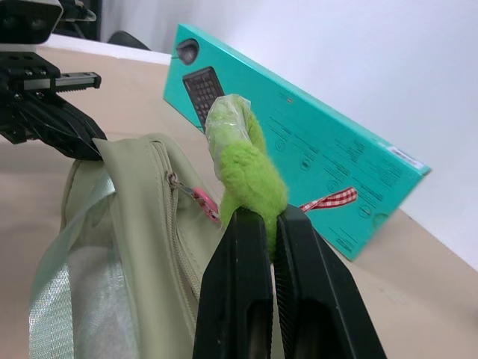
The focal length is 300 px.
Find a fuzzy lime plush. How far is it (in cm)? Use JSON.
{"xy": [255, 185], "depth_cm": 8.0}
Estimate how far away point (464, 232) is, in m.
0.518
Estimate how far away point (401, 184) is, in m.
0.346
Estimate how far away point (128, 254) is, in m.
0.131
